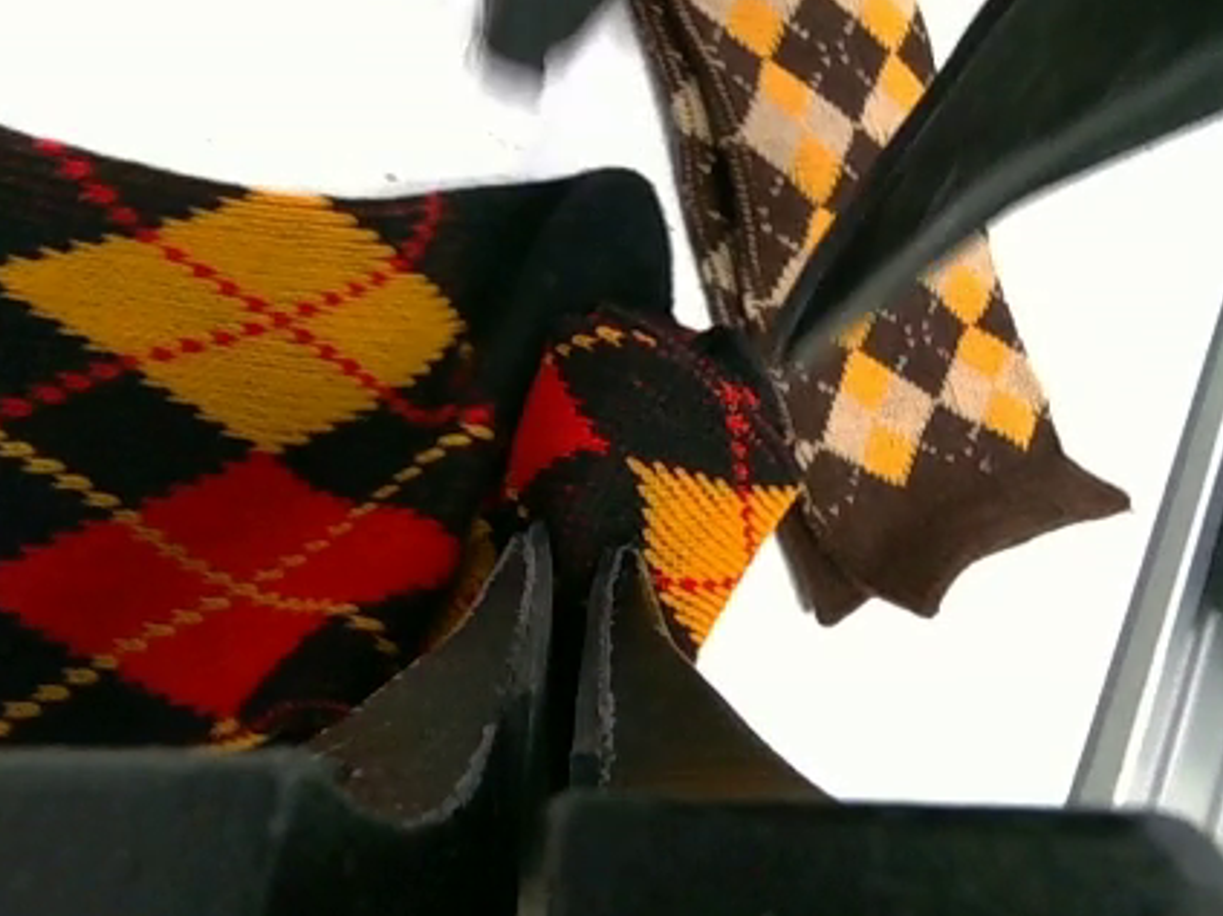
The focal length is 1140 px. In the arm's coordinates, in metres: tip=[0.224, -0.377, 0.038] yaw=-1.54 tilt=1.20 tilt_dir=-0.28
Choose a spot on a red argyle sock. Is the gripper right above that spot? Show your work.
Red argyle sock: pixel (146, 400)
Spot straight below the gripper: (474, 582)
Offset right in the image: about -0.052 m
Offset up in the image: about 0.018 m
Image right, in the arm's axes = (cos(yaw), sin(yaw)) = (cos(-1.54), sin(-1.54)) = (0.031, -1.000)
Image up, in the arm's axes = (-sin(yaw), cos(yaw)) = (1.000, 0.031)
Move = offset right * image right + offset up * image up = -0.052 * (0.031, -1.000) + 0.018 * (1.000, 0.031) = (0.016, 0.053) m
New position = tip + move = (0.224, -0.377) + (0.016, 0.053) = (0.240, -0.324) m
Length of the move = sqrt(0.016^2 + 0.053^2) = 0.055 m
Lined up (within 0.02 m)? 0.055 >= 0.02, so no
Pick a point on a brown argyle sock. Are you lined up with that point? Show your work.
Brown argyle sock: pixel (935, 377)
Spot straight below the gripper: (474, 582)
Offset right in the image: about 0.099 m
Offset up in the image: about 0.047 m
Image right, in the arm's axes = (cos(yaw), sin(yaw)) = (cos(-1.54), sin(-1.54)) = (0.031, -1.000)
Image up, in the arm's axes = (-sin(yaw), cos(yaw)) = (1.000, 0.031)
Move = offset right * image right + offset up * image up = 0.099 * (0.031, -1.000) + 0.047 * (1.000, 0.031) = (0.050, -0.098) m
New position = tip + move = (0.224, -0.377) + (0.050, -0.098) = (0.274, -0.475) m
Length of the move = sqrt(0.050^2 + (-0.098)^2) = 0.110 m
Lined up (within 0.02 m)? 0.110 >= 0.02, so no
